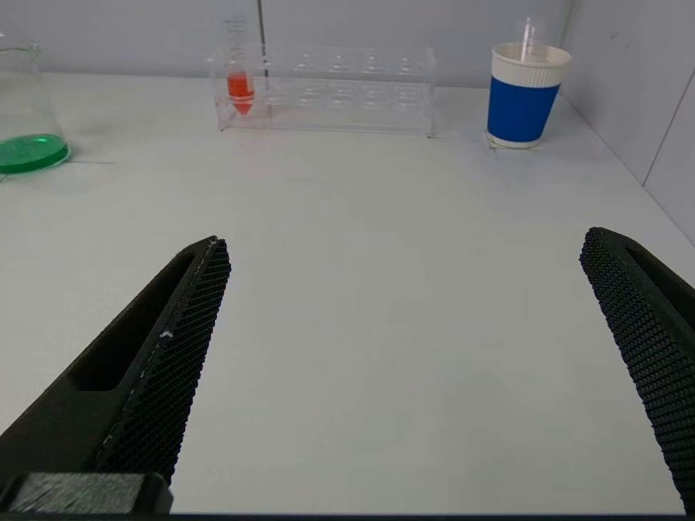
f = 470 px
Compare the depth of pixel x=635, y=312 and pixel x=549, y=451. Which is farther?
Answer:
pixel x=549, y=451
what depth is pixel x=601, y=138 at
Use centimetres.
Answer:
52.3
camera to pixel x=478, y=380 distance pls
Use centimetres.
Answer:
25.9
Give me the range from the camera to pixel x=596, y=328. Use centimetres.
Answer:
29.0
